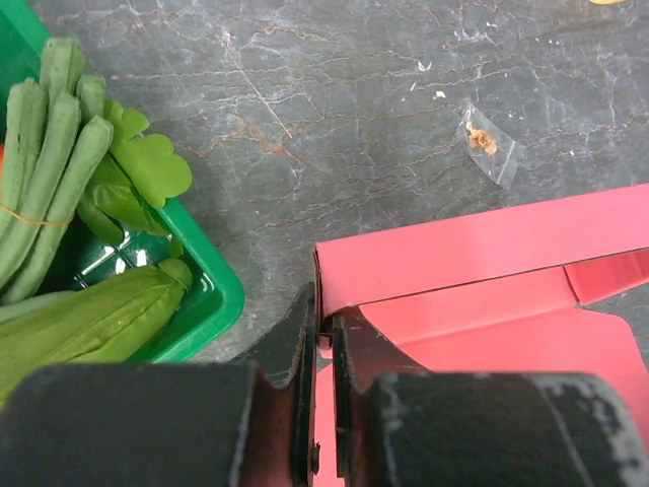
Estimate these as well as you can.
### depth of the point at [558, 40]
In cm, please. Answer in JSON.
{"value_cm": 33.3}

### Find the distance between the point at [98, 238] and the camera. In cm, please. Answer in JSON.
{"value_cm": 24.3}

### How far back from the lens is the point at [341, 290]? In cm, please. Answer in JSON.
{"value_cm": 10.8}

### Measure the point at [581, 256] to the point at [282, 219], straight line. In cm, please. Answer in JSON.
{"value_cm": 19.5}

### How much is the distance from the point at [502, 220] to the point at [98, 238]? In cm, please. Answer in JSON.
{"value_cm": 23.1}

### Measure the point at [558, 40] to the point at [421, 103], straight line. In cm, please. Answer in JSON.
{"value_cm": 14.4}

